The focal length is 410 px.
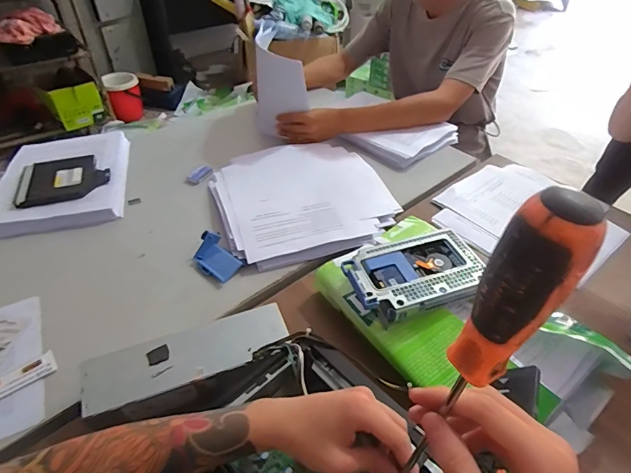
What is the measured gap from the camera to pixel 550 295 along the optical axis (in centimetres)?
15.1

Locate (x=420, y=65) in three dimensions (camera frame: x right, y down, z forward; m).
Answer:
(0.310, -0.506, 1.193)

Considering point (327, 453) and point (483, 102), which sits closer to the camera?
point (327, 453)

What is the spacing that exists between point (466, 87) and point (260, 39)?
0.523 metres

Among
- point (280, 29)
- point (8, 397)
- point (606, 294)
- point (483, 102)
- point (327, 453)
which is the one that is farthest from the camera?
point (280, 29)

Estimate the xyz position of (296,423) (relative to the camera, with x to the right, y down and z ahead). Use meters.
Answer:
(-0.016, 0.160, 0.351)

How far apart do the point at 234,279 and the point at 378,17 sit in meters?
0.993

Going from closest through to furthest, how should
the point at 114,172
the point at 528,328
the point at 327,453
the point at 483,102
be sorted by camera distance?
the point at 528,328, the point at 327,453, the point at 114,172, the point at 483,102

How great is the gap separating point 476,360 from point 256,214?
0.585 m

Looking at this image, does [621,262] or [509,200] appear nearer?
[621,262]

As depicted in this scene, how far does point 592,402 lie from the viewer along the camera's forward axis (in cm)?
50.7

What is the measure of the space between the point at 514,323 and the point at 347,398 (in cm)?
21.0

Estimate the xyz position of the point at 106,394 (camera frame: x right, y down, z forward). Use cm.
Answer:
(-24.0, 18.1, 47.4)

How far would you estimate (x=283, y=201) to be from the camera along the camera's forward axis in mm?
763

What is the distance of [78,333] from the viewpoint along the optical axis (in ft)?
1.971

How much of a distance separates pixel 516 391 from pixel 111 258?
651 mm

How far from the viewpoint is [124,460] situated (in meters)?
0.342

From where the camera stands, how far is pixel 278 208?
2.468 ft

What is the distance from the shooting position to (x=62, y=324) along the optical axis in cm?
61.8

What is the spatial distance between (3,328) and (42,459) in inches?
14.89

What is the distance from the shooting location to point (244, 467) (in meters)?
0.460

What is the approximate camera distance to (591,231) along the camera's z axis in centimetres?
13.6

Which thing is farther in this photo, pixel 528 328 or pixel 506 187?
pixel 506 187
